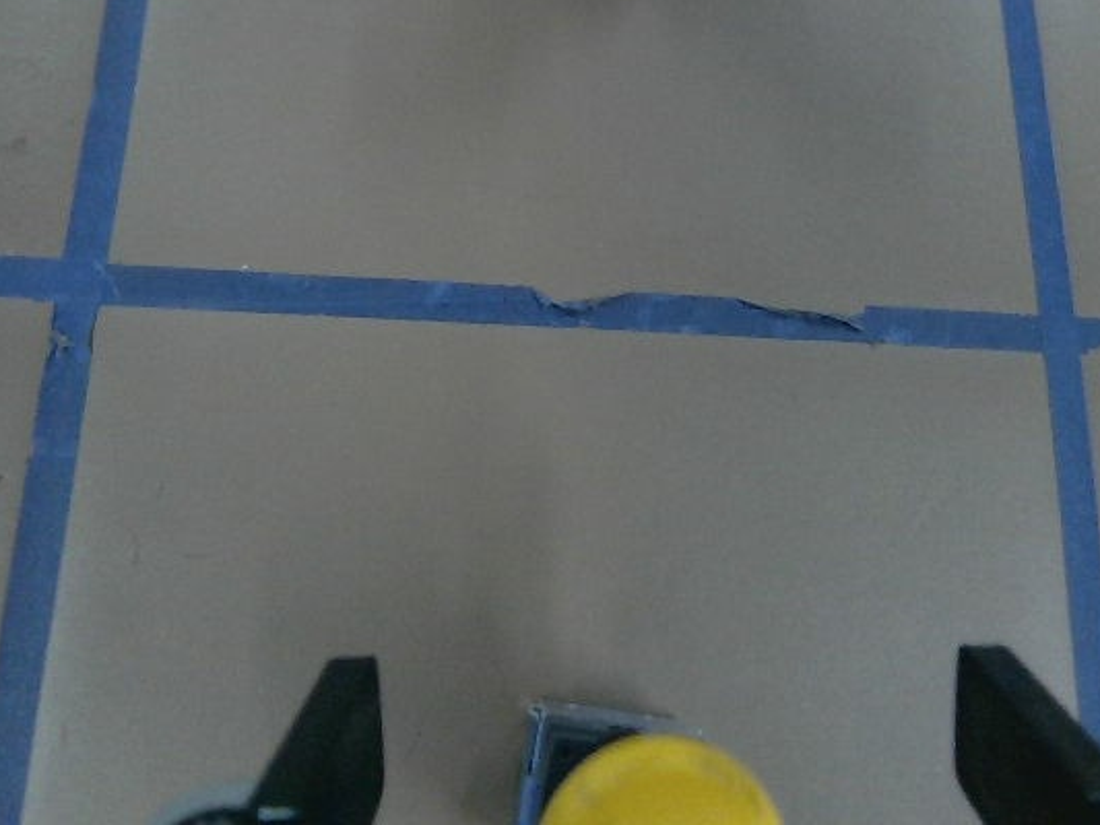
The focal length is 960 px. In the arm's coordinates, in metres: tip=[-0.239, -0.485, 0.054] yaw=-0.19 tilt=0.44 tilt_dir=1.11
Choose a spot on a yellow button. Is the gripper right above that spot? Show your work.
Yellow button: pixel (649, 778)
Going straight down, the gripper lands at: (615, 667)
Gap right in the image ≈ 0.003 m
Gap up in the image ≈ -0.021 m
Image right, in the arm's axes = (cos(yaw), sin(yaw)) = (cos(-0.19), sin(-0.19)) = (0.982, -0.189)
Image up, in the arm's axes = (-sin(yaw), cos(yaw)) = (0.189, 0.982)
Move = gap right · image right + gap up · image up = 0.003 · (0.982, -0.189) + (-0.021) · (0.189, 0.982) = (-0.001, -0.021) m
Goal = tip + move = (-0.239, -0.485) + (-0.001, -0.021) = (-0.240, -0.506) m
Distance to move = √((-0.001)² + (-0.021)²) = 0.021 m
Lined up (within 0.02 m)? 0.021 ≥ 0.02, so no
